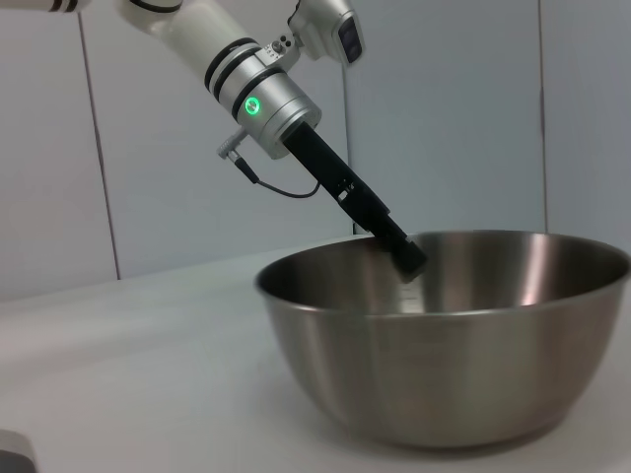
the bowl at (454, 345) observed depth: 28 cm
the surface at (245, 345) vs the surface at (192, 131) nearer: The surface at (245, 345)
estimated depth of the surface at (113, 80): 81 cm
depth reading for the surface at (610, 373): 40 cm
